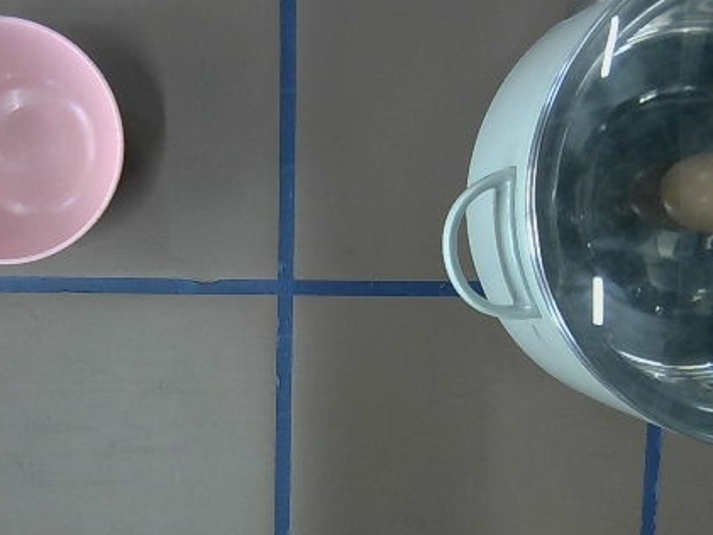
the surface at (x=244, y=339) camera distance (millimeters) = 495
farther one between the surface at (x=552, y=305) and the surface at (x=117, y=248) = surface at (x=117, y=248)
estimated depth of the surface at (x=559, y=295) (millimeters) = 369
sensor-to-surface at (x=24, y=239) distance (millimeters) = 451
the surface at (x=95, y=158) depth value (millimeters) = 469
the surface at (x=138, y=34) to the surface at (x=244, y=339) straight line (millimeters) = 199
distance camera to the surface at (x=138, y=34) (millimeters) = 479
